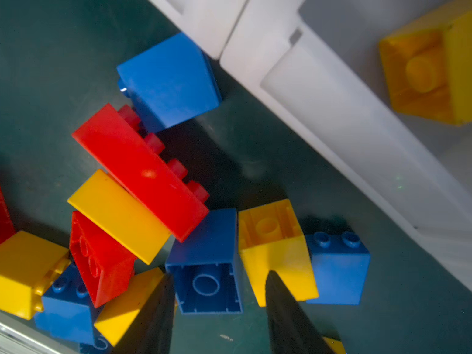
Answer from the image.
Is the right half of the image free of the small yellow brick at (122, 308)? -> yes
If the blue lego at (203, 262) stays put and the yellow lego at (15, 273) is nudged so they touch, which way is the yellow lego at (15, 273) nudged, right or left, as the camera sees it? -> right
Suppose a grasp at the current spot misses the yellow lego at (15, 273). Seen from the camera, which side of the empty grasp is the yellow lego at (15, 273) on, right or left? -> left
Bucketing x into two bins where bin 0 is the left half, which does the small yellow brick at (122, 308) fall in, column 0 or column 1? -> column 0
